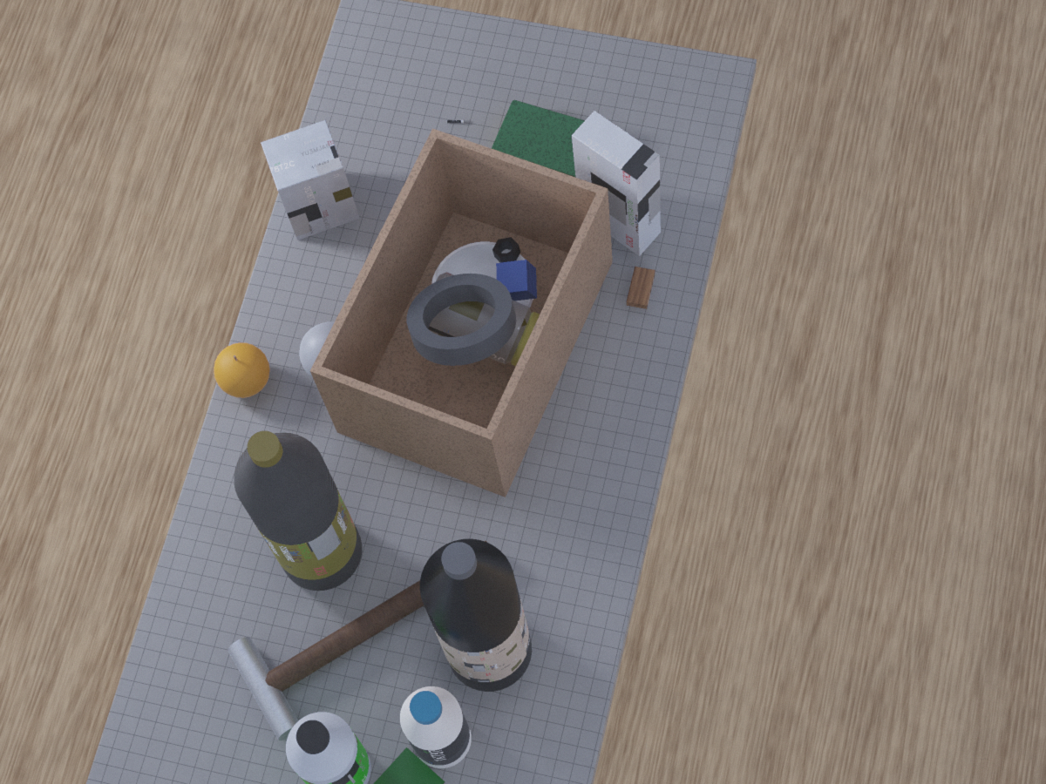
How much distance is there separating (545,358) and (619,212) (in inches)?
7.95

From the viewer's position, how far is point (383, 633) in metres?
1.99

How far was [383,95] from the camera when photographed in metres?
2.24

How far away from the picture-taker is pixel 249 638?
198.2 centimetres

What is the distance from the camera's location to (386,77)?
225.2cm

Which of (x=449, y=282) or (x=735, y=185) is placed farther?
(x=735, y=185)

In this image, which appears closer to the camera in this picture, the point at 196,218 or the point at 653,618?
the point at 653,618

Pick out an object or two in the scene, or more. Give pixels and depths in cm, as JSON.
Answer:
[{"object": "hammer", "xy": [313, 657], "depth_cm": 196.2}]

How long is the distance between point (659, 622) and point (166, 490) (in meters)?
0.79

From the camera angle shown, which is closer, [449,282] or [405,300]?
[449,282]

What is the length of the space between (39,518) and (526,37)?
120.7 cm

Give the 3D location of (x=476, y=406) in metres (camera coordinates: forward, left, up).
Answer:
(2.080, 0.051, -0.016)

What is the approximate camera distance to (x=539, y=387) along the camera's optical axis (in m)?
2.01

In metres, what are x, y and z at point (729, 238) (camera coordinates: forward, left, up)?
(3.075, -0.331, 0.247)

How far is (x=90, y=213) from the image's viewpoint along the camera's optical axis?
3.18 metres

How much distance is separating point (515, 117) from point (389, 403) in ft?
1.45

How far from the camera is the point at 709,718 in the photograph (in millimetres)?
2780

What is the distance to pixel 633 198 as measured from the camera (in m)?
2.02
